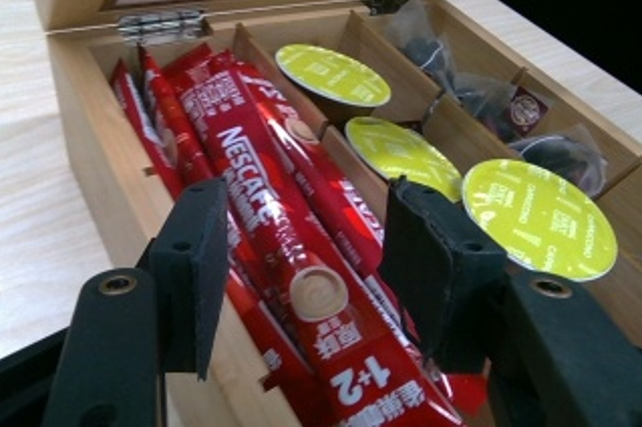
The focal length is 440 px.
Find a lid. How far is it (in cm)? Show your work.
Position in the image: (536, 214)
Opposite edges: (483, 161), (598, 276)
Size in the image = sqrt((598 - 483)**2 + (276 - 161)**2) = 163 px
True size ~ 5.3 cm
Distance = focal length * true size / size in the image = 440 * 5.3 / 163 = 14.3 cm
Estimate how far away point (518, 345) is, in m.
0.061
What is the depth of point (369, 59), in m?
0.225
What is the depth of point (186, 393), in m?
0.131
